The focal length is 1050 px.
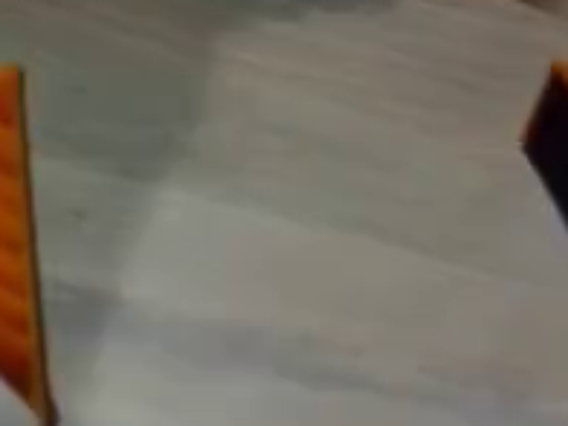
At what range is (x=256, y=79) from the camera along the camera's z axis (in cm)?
30.3

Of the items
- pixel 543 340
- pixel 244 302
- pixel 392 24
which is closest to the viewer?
pixel 392 24

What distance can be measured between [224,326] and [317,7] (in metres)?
0.11

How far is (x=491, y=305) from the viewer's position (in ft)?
1.23

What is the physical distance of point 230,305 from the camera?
0.34m

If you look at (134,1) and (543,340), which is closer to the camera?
(134,1)

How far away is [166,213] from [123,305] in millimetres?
35

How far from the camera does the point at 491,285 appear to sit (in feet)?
1.21

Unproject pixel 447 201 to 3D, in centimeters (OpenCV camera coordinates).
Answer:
(4.8, -0.4, 34.6)

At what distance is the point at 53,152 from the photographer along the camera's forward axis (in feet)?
0.97

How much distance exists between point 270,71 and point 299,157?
3.1cm

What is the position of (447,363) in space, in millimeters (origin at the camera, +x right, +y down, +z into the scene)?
(52, 50, 383)

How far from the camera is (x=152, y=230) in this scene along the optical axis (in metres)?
0.32

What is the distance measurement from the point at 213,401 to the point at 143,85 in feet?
0.40

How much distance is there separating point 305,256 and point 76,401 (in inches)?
3.47

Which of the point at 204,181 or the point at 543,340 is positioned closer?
the point at 204,181

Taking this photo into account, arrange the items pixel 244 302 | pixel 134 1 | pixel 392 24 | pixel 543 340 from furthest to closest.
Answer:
pixel 543 340, pixel 244 302, pixel 392 24, pixel 134 1

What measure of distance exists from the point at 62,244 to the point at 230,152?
0.06 meters

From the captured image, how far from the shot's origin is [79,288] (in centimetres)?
32.3

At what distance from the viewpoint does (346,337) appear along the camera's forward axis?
0.36 m

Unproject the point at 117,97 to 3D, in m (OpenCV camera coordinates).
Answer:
(-0.046, -0.032, 0.292)

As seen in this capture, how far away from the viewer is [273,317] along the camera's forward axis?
13.79 inches
